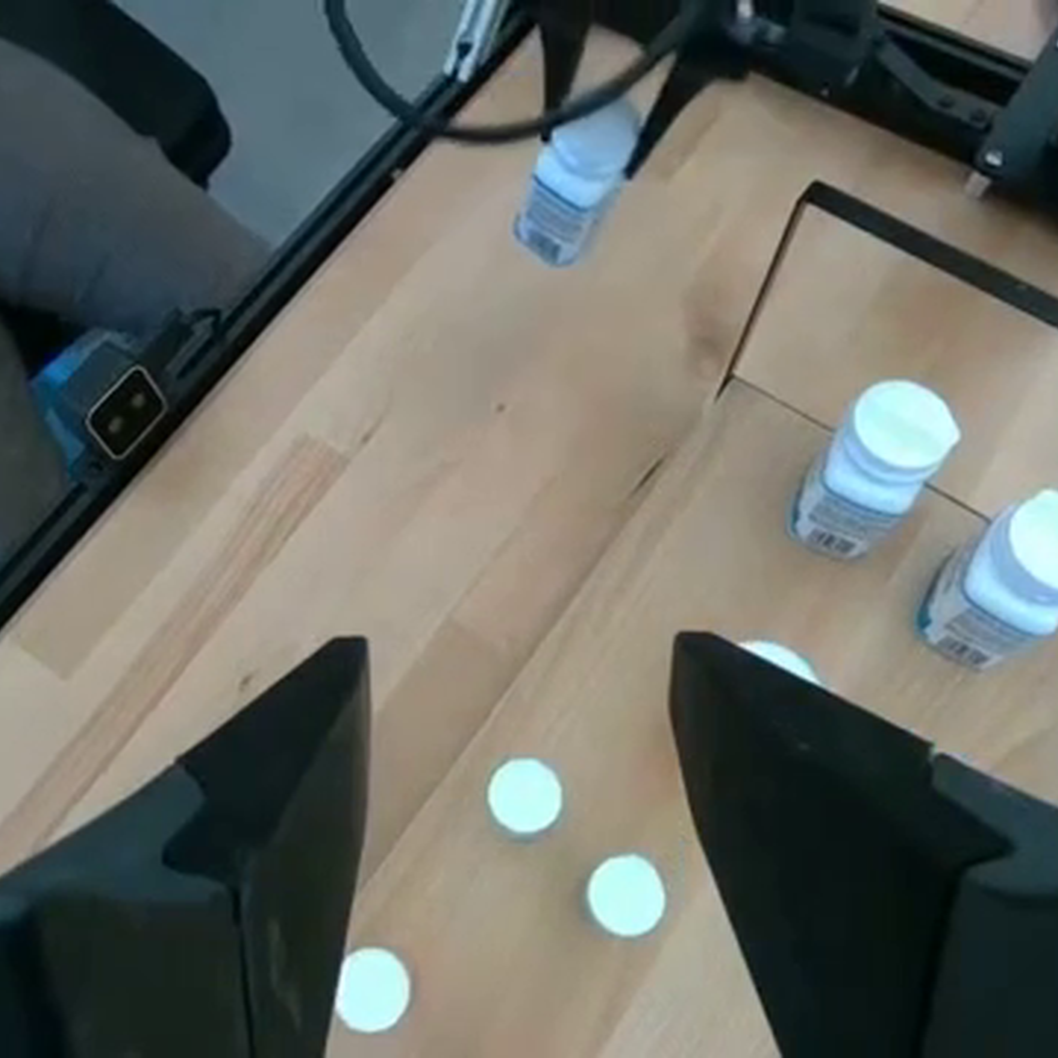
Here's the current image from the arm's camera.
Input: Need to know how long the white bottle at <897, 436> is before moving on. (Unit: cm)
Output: Around 8.5 centimetres long.
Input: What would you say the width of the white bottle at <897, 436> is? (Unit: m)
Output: Best guess: 0.038 metres.
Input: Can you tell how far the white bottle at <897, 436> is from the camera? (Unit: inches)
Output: Its depth is about 14.3 inches.
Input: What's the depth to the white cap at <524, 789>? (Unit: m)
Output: I'd estimate 0.345 metres.
